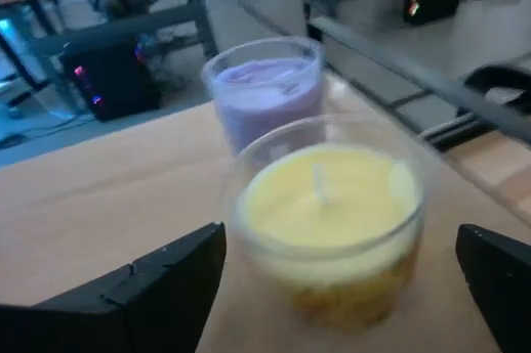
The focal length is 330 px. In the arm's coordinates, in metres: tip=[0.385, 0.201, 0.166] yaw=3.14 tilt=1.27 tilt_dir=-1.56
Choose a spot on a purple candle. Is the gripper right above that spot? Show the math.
Purple candle: at (267, 90)
Where the gripper would land: (342, 250)
Offset right in the image ≈ -0.026 m
Offset up in the image ≈ 0.054 m
Image right, in the arm's axes = (cos(yaw), sin(yaw)) = (cos(3.14), sin(3.14)) = (-1.000, 0.002)
Image up, in the arm's axes = (-sin(yaw), cos(yaw)) = (-0.002, -1.000)
Move = offset right × image right + offset up × image up = -0.026 × (-1.000, 0.002) + 0.054 × (-0.002, -1.000) = (0.026, -0.054) m
New position = tip + move = (0.385, 0.201) + (0.026, -0.054) = (0.411, 0.147) m
Length of the move = √(0.026² + (-0.054)²) = 0.060 m
Lined up (within 0.02 m)? 0.060 ≥ 0.02, so no
